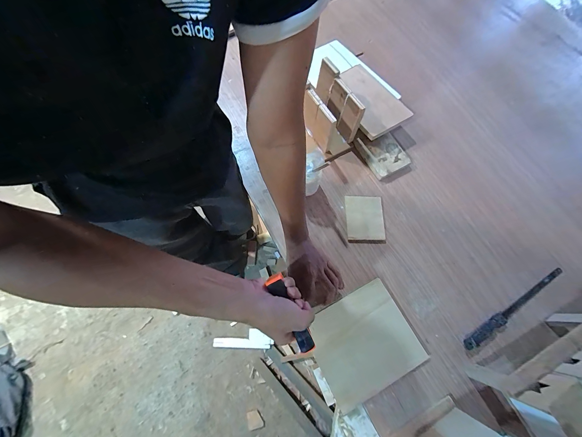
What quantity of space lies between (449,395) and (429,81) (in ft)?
2.604

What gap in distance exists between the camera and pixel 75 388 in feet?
3.560

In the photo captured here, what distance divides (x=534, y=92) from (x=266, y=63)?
0.908 m

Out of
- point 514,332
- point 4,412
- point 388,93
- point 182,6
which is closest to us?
point 182,6

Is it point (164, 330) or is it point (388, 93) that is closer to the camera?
point (388, 93)

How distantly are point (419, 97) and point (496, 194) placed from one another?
343mm

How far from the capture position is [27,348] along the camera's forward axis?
1.123m

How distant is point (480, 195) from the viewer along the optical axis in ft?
2.032

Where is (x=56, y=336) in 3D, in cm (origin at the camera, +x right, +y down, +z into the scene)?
(-107.8, 54.3, 114.7)

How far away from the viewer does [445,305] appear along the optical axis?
53.5 cm

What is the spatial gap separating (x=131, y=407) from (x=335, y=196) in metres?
1.268

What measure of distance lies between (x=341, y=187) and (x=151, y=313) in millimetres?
1126

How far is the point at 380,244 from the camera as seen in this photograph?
1.884ft

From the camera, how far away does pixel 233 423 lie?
1.060 m

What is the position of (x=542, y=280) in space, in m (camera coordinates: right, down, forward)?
(0.557, 0.138, 0.554)

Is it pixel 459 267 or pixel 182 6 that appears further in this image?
pixel 459 267

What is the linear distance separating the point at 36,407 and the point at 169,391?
54.2 cm

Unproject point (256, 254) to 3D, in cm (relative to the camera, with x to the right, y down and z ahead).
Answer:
(-17.8, 18.8, 130.0)

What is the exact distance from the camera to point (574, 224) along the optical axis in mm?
597

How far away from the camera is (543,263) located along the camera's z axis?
565mm

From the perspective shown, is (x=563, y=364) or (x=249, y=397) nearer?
(x=563, y=364)

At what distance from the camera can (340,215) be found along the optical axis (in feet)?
1.952

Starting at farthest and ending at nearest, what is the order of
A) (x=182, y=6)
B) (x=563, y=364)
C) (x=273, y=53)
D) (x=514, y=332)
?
(x=514, y=332) > (x=563, y=364) > (x=273, y=53) > (x=182, y=6)
